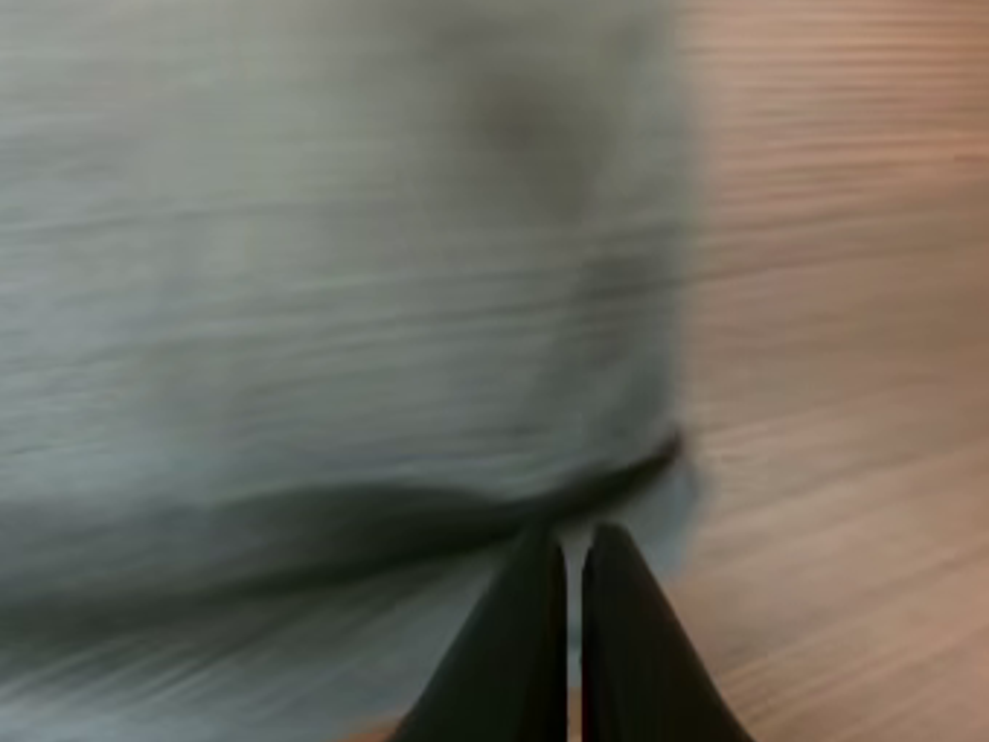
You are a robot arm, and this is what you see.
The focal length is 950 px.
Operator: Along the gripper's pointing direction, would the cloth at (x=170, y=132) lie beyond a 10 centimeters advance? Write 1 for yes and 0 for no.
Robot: 0
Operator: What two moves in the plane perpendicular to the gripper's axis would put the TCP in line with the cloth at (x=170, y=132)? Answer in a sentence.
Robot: The sideways and vertical offset from the gripper's axis to the cloth at (x=170, y=132) is 6.3 centimeters to the left and 2.2 centimeters up.
